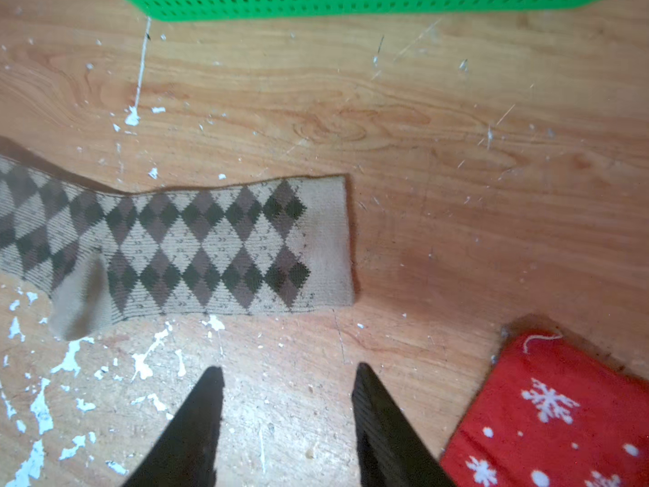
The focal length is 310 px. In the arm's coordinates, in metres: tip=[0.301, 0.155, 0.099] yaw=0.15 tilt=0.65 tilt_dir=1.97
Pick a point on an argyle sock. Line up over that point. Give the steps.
Argyle sock: pixel (233, 250)
Where the gripper would land: (318, 327)
Offset right in the image ≈ -0.053 m
Offset up in the image ≈ 0.041 m
Image right, in the arm's axes = (cos(yaw), sin(yaw)) = (cos(0.15), sin(0.15)) = (0.989, 0.149)
Image up, in the arm's axes = (-sin(yaw), cos(yaw)) = (-0.149, 0.989)
Move = offset right × image right + offset up × image up = -0.053 × (0.989, 0.149) + 0.041 × (-0.149, 0.989) = (-0.059, 0.033) m
Target = tip + move = (0.301, 0.155) + (-0.059, 0.033) = (0.242, 0.188) m
Distance to move = √((-0.059)² + 0.033²) = 0.068 m
Lined up before the move (within 0.02 m)? 0.068 ≥ 0.02, so no
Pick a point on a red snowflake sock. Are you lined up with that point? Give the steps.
Red snowflake sock: pixel (562, 421)
Where the gripper would land: (318, 327)
Offset right in the image ≈ 0.117 m
Offset up in the image ≈ -0.034 m
Image right, in the arm's axes = (cos(yaw), sin(yaw)) = (cos(0.15), sin(0.15)) = (0.989, 0.149)
Image up, in the arm's axes = (-sin(yaw), cos(yaw)) = (-0.149, 0.989)
Move = offset right × image right + offset up × image up = 0.117 × (0.989, 0.149) + (-0.034) × (-0.149, 0.989) = (0.121, -0.016) m
Target = tip + move = (0.301, 0.155) + (0.121, -0.016) = (0.422, 0.139) m
Distance to move = √(0.121² + (-0.016)²) = 0.122 m
Lined up (within 0.02 m)? 0.122 ≥ 0.02, so no
